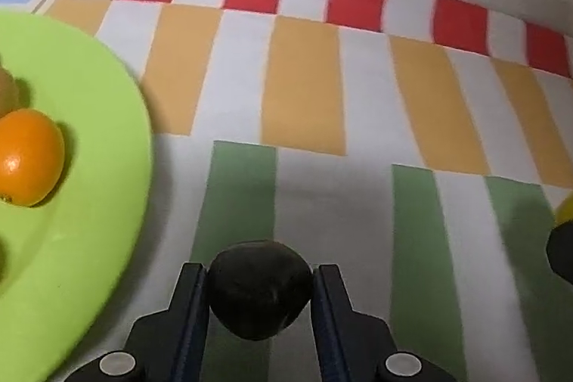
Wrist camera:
Query: Which side of the colourful striped cloth at (405, 135) would you tap to send it toward the middle of the picture, right or left? Return JSON.
Result: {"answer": "right"}
Query: If this photo were printed on thin paper and viewed from the back against a light, which side would the colourful striped cloth at (405, 135) be on, right or left? Return JSON.
Result: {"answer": "left"}
